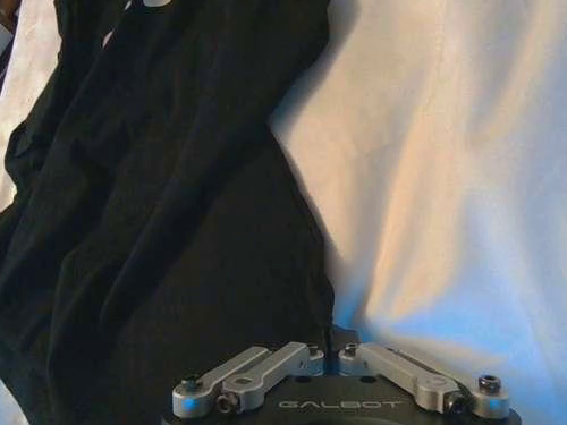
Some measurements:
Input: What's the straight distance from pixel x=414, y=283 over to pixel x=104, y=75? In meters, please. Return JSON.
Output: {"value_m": 0.359}
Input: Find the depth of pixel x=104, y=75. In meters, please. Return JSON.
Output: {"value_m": 0.425}
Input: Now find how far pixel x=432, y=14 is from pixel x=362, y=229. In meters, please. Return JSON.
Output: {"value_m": 0.112}
